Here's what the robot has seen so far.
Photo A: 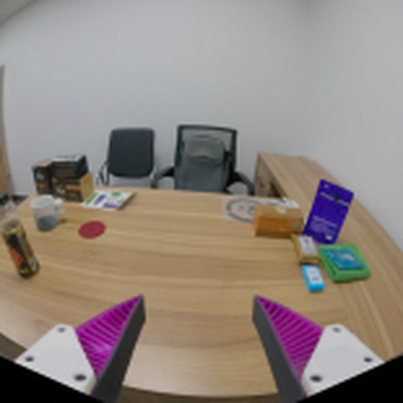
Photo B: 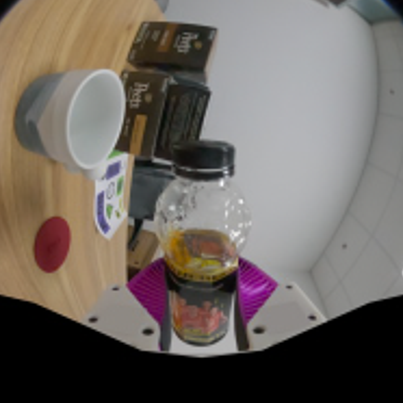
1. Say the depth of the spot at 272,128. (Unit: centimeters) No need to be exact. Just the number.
143
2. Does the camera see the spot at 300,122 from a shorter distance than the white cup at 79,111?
no
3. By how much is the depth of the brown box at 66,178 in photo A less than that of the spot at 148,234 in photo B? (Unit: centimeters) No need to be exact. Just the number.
70
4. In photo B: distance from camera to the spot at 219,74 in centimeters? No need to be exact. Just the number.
127
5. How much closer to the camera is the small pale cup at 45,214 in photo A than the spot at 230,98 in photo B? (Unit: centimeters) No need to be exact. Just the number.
76
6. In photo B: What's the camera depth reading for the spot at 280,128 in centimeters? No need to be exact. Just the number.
142
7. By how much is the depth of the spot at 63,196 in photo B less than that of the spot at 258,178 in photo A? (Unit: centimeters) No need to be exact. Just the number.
136
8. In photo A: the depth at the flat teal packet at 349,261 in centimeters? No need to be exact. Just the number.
54
